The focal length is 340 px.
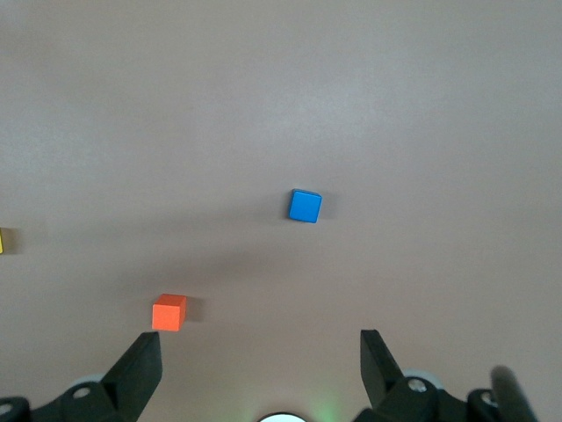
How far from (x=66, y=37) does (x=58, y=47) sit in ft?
0.07

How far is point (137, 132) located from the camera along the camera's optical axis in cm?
61.7

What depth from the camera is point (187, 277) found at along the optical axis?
2.183ft

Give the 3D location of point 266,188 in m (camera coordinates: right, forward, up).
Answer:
(-0.031, 0.639, 0.045)

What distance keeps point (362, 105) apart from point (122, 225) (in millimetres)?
502

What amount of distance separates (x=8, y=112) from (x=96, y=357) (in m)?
0.50

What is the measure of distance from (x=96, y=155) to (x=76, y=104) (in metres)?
0.09

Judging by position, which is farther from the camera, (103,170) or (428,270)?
(428,270)

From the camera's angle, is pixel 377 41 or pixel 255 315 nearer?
pixel 377 41

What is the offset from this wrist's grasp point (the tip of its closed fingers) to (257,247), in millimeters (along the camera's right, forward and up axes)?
(-38, 494, -8)

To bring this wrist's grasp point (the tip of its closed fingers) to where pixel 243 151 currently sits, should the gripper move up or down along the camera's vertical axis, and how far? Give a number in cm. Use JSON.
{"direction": "up", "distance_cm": 17.2}

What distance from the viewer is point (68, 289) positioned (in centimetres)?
66.5

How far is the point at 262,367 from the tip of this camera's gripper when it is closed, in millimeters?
600

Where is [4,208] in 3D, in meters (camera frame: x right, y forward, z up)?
(-0.525, 0.634, 0.007)

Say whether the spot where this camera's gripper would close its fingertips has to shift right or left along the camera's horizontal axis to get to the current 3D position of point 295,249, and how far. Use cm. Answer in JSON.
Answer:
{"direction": "right", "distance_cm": 3.5}

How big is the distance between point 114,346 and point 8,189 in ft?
1.20

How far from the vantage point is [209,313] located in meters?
0.68

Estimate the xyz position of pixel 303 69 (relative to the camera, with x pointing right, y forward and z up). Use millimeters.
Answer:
(36, 604, 254)

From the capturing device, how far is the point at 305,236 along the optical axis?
65.6 centimetres

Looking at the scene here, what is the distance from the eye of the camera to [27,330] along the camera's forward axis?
2.225 ft

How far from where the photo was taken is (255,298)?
675 millimetres

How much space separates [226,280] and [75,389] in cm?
57.1

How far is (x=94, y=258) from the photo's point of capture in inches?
25.81

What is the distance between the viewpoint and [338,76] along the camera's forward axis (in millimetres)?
607

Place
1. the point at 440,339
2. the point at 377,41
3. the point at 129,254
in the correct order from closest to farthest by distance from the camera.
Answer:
the point at 377,41 < the point at 129,254 < the point at 440,339

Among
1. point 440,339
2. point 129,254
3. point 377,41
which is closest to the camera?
point 377,41
